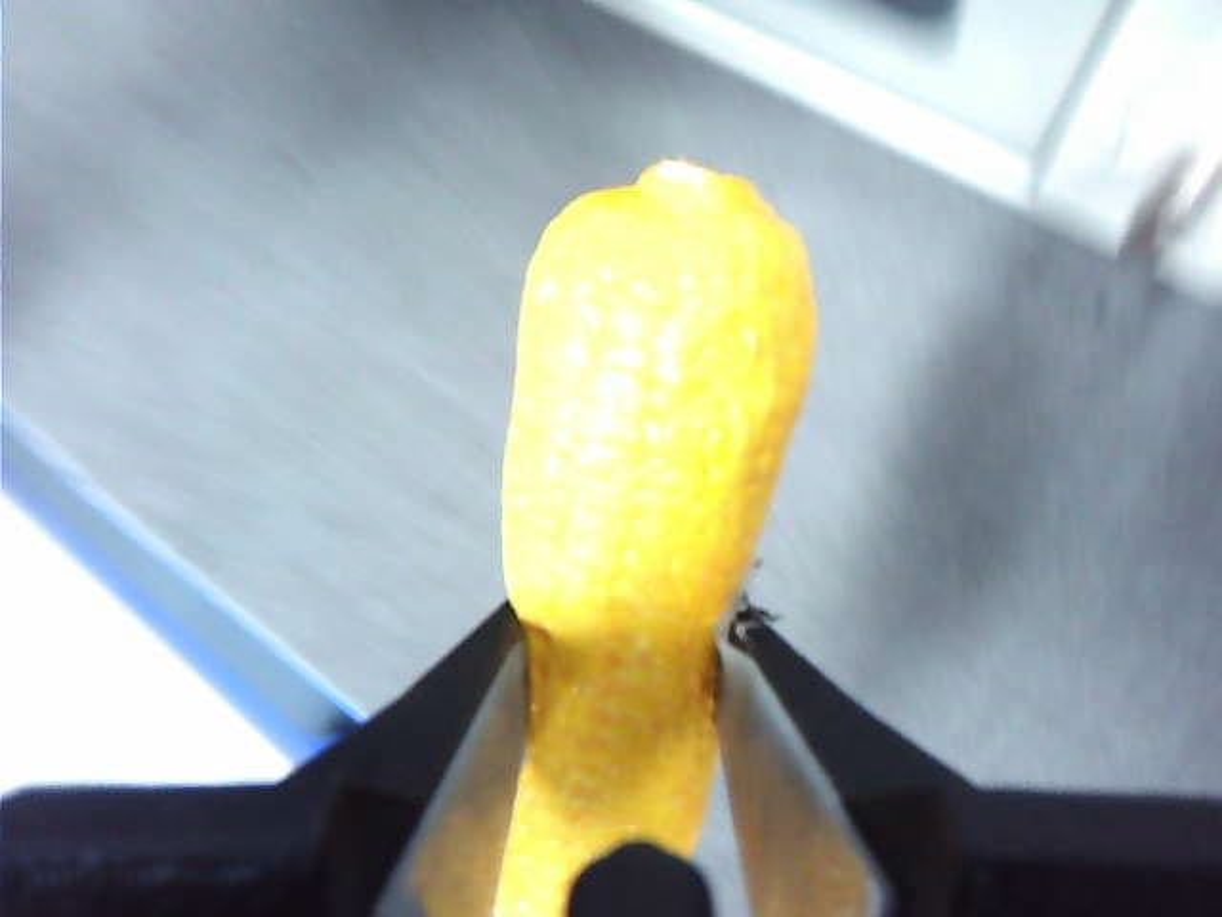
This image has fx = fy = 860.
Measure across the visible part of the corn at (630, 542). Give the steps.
Physical span ≈ 3.3 cm
Opposite edges: (503, 529), (752, 556)
Apparent span = sqrt((752 - 503)^2 + (556 - 529)^2) = 250 px
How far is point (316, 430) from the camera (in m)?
0.337
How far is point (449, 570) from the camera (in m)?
0.318
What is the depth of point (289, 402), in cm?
34.2
